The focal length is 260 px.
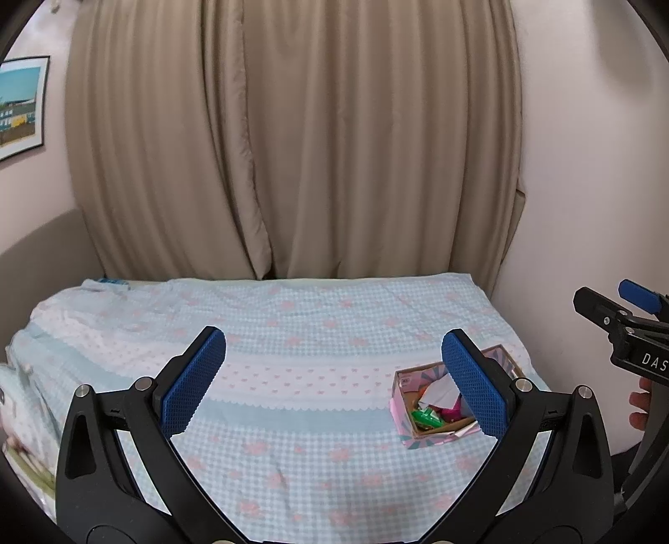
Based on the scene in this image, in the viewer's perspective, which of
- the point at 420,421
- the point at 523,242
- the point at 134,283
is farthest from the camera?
the point at 134,283

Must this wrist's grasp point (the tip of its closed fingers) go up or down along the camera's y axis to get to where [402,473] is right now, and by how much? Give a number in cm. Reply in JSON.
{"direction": "down", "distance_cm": 39.2}

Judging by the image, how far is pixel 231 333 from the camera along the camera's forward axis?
2.441ft

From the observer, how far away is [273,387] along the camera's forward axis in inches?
22.78

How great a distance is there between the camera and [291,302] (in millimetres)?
854

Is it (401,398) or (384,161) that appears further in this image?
(384,161)

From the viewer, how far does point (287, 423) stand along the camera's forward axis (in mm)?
489

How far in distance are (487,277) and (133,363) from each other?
1.412 metres

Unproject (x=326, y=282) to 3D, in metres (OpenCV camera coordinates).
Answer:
(-0.030, 0.086, 0.939)

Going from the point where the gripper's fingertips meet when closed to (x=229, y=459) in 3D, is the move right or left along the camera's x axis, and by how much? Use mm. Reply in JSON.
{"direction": "left", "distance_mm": 223}

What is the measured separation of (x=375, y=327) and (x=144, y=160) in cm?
114.9

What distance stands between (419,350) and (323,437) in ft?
1.210

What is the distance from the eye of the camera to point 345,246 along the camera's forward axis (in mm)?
1052

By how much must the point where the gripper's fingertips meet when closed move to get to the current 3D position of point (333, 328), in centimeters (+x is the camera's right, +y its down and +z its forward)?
(-0.3, 17.9, 63.8)

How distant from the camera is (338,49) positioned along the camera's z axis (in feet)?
2.249

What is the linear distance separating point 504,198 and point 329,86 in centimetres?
78.8

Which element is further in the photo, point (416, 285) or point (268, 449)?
point (416, 285)

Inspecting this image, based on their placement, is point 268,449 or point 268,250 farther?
point 268,250

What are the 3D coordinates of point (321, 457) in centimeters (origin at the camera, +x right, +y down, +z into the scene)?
(-2.8, 41.0, 41.5)

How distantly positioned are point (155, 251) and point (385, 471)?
1.248 metres

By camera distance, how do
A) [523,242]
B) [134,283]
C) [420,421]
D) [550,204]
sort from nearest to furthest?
[420,421], [550,204], [523,242], [134,283]

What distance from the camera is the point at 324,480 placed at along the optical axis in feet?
1.196

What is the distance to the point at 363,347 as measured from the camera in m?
0.705

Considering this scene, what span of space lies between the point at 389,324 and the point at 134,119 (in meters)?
1.291

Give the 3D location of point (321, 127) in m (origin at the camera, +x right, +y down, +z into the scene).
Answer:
(-0.044, -0.436, 0.783)

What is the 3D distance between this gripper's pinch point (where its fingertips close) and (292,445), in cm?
48.5

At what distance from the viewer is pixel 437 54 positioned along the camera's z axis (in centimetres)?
65.4
